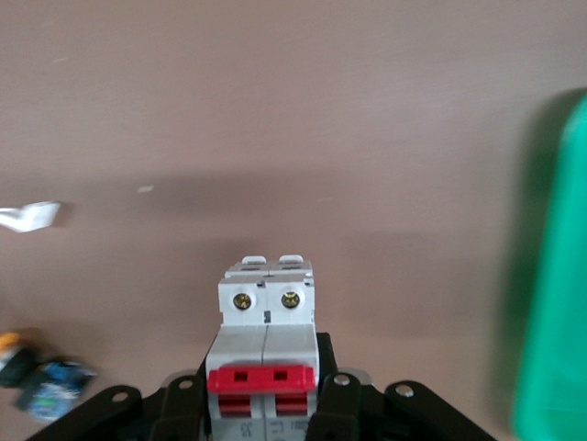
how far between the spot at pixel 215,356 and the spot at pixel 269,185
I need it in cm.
~14.9 cm
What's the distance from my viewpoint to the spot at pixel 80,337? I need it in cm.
Close to 28.7 cm.
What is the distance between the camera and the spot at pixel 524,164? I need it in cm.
I'd estimate 23.6 cm.
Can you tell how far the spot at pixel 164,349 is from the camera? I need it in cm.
Close to 28.4 cm.
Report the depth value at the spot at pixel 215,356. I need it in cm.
That's 12.1 cm.
